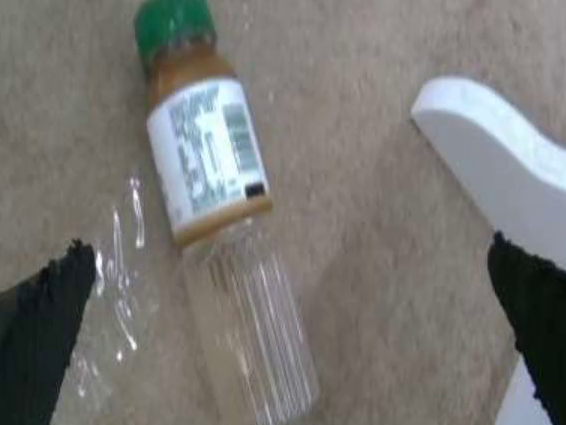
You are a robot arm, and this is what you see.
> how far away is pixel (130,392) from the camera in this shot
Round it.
About 24 cm from the camera.
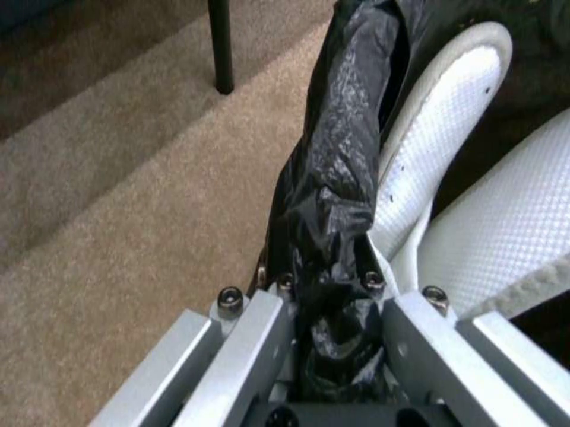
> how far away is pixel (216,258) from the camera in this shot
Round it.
About 35 cm from the camera.
